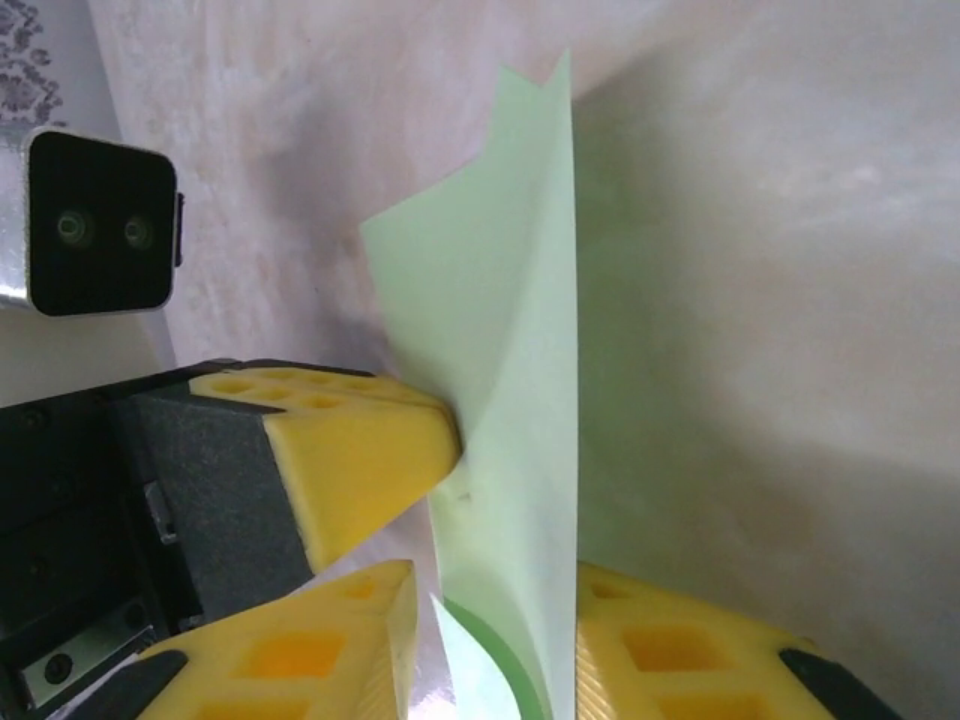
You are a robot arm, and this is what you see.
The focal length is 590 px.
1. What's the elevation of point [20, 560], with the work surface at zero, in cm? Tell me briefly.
Relative to the work surface, the height of point [20, 560] is 9.0 centimetres.
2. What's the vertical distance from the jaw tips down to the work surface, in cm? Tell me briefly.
The tool tip's height over the work surface is 2.6 centimetres.
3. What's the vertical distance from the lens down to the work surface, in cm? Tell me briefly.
The lens's height over the work surface is 6.8 centimetres.
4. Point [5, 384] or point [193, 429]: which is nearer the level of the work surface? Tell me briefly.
The one that's lower is point [193, 429].
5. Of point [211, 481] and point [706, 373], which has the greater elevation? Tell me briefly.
The one that's higher is point [211, 481].
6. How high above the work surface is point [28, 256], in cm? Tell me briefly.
Relative to the work surface, the height of point [28, 256] is 7.4 centimetres.
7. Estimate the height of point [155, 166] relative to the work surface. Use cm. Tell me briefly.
Measured up from the work surface, point [155, 166] is at 4.2 centimetres.
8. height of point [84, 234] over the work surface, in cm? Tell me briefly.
Relative to the work surface, the height of point [84, 234] is 6.2 centimetres.
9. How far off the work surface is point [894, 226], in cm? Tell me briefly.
Point [894, 226] is 0.0 centimetres above the work surface.
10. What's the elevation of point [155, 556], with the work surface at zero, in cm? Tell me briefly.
Measured up from the work surface, point [155, 556] is at 6.7 centimetres.
